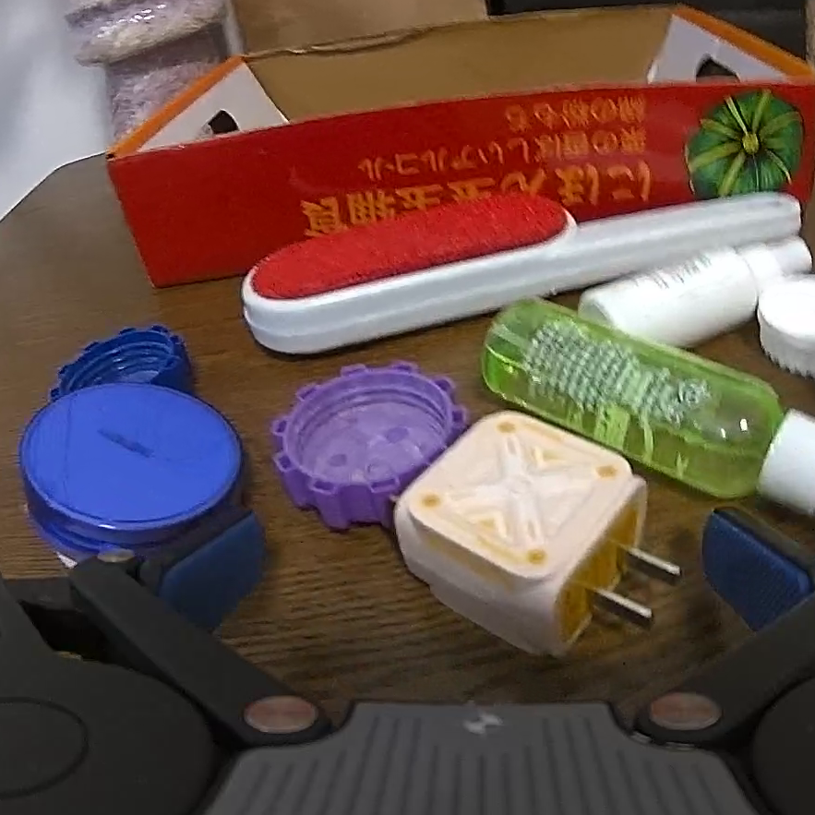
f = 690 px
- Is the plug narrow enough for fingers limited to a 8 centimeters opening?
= yes
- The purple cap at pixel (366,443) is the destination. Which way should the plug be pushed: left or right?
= left
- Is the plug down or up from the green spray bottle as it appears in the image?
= down
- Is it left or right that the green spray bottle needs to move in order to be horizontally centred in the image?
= left
